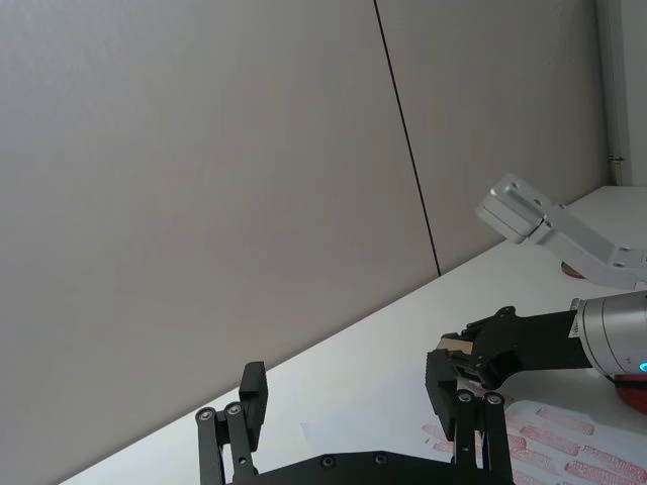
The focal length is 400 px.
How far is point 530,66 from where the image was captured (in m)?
0.669

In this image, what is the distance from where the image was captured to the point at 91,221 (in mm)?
407

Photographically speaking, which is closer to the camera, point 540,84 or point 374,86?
point 374,86

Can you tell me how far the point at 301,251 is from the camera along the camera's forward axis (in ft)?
1.707

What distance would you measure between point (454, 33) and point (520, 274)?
0.365 meters

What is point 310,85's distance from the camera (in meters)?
0.497

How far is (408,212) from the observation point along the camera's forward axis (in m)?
0.592

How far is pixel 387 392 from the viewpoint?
0.396 m

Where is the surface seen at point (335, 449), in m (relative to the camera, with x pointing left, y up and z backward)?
(-0.009, -0.185, -0.345)

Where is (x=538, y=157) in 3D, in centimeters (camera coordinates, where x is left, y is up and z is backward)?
(-38.1, 14.2, -70.8)

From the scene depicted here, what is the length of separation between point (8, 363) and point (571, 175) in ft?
2.959

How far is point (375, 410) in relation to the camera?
376 millimetres

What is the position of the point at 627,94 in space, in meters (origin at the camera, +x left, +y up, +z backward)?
(-0.553, 0.260, -0.723)

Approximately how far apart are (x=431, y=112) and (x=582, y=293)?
1.034ft

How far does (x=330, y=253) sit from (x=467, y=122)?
306 millimetres

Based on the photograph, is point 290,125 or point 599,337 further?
point 290,125

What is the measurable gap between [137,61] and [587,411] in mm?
523

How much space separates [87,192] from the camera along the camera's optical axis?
0.402 meters

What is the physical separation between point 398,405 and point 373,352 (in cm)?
9.5

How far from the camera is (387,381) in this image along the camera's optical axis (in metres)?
0.410

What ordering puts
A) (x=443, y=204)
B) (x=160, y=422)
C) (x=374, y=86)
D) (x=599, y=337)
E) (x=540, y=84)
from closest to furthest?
(x=599, y=337) < (x=160, y=422) < (x=374, y=86) < (x=443, y=204) < (x=540, y=84)

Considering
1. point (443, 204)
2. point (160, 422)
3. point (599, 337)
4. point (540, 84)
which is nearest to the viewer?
point (599, 337)

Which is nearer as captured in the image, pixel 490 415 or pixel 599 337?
pixel 490 415
